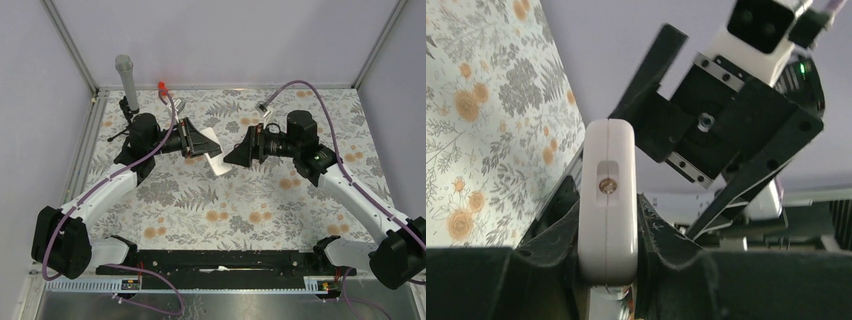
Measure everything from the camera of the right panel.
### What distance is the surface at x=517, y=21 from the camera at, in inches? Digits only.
22.1

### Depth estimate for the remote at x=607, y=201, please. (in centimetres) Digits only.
8.2

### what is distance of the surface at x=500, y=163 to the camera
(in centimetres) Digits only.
45.8

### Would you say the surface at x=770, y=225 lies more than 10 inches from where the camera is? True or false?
True.

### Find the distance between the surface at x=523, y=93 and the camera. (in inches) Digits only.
21.6

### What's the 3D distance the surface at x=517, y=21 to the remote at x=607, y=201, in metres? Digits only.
0.608

